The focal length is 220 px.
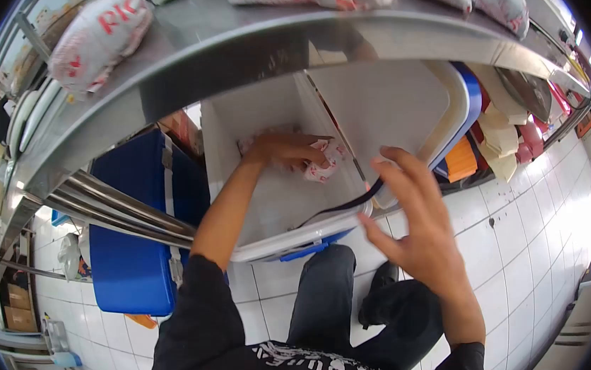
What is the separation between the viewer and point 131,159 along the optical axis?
416mm

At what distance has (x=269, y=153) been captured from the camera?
365mm

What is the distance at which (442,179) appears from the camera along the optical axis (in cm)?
71.3

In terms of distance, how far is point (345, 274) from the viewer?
0.539m

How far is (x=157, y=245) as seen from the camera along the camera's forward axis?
0.404 m

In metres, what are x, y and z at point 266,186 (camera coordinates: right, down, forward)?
(-0.098, 0.004, 0.723)

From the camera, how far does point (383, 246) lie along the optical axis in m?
0.198

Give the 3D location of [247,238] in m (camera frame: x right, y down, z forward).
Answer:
(-0.149, 0.169, 0.653)

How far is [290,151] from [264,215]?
0.369 meters

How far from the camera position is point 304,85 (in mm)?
567

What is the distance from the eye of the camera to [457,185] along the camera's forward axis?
76.0 centimetres

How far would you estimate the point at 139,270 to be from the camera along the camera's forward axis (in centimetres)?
37.8

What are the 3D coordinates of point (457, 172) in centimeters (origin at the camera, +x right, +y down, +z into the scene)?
(63.5, -5.7, 67.0)
